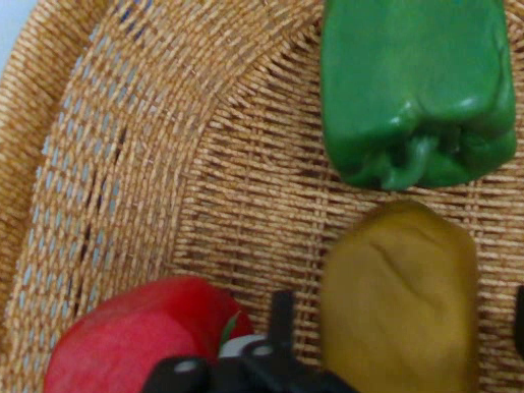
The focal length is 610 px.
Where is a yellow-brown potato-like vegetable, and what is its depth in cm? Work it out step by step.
Location: (401, 305)
Opposite edges: (319, 304), (476, 304)
Size in the image = 476 − 319 = 157 px
Actual size ≈ 5.2 cm
Distance from the camera = focal length × actual size ÷ size in the image = 610 × 5.2 ÷ 157 = 20.2 cm
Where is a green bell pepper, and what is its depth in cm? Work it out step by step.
Location: (416, 88)
Opposite edges: (321, 95), (514, 95)
Size in the image = 514 − 321 = 193 px
Actual size ≈ 6.0 cm
Distance from the camera = focal length × actual size ÷ size in the image = 610 × 6.0 ÷ 193 = 19.0 cm
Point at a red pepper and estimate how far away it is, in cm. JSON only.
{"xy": [131, 377], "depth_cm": 18.6}
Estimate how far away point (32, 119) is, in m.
0.235
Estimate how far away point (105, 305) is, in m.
0.212
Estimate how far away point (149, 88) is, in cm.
26.6
